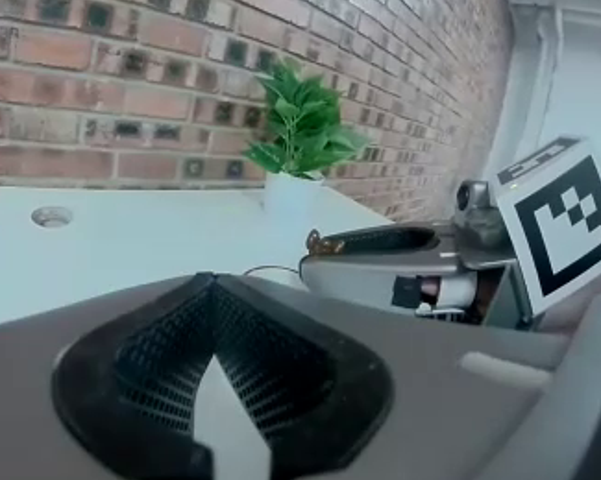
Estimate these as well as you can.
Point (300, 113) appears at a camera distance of 448 mm.
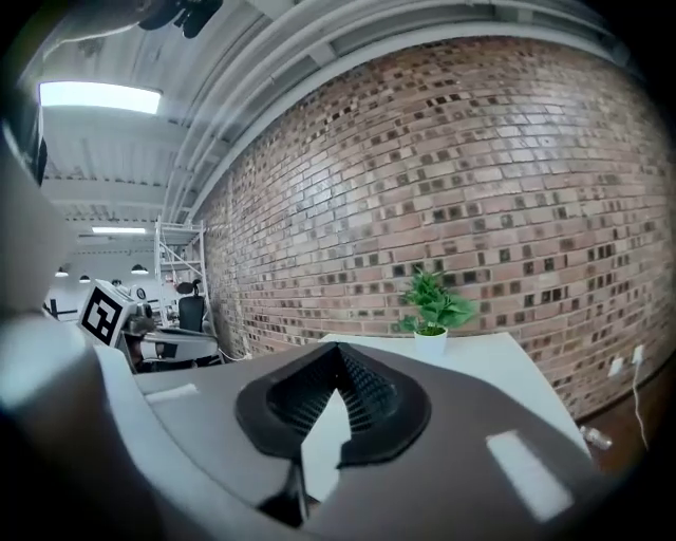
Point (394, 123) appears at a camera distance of 558 mm.
